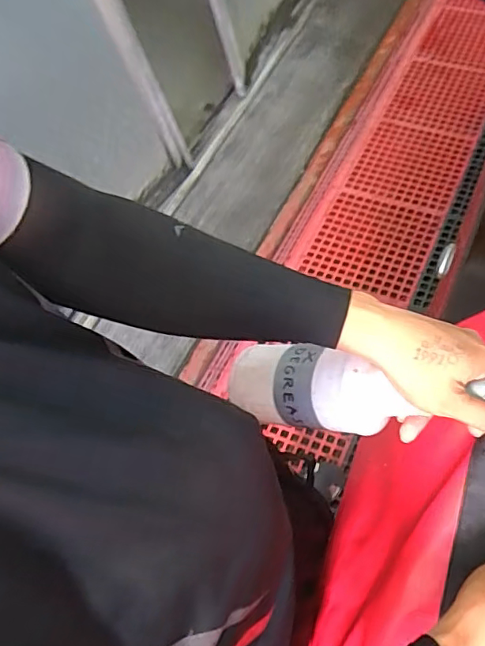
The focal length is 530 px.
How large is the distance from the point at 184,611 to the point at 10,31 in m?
1.602

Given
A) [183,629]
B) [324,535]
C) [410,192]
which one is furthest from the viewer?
[410,192]

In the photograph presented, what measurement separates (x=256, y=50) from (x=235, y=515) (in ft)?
7.214

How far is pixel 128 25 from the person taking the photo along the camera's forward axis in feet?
5.336

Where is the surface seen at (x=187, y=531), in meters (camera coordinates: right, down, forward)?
(-0.027, 0.131, 0.336)

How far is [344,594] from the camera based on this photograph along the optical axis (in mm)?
539

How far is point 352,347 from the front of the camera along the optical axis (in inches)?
15.34

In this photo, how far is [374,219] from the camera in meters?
1.747

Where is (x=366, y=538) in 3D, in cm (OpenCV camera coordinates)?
(14.4, 23.8, 54.8)

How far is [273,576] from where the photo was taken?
427mm

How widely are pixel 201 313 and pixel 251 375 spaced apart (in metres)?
0.127

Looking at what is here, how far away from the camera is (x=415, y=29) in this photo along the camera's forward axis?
219.8cm

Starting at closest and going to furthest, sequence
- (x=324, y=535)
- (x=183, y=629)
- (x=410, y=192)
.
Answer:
(x=183, y=629) → (x=324, y=535) → (x=410, y=192)

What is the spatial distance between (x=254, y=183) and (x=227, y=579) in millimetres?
1750

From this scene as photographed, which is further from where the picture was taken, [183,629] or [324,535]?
[324,535]

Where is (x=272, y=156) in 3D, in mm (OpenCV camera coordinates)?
(156, -610, 2026)

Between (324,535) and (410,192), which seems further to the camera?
(410,192)

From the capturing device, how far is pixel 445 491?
0.441 meters

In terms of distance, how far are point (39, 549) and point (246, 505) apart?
17.1cm

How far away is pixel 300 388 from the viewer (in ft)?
1.572

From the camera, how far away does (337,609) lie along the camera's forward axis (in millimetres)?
549

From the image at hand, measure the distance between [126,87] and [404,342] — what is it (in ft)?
4.956
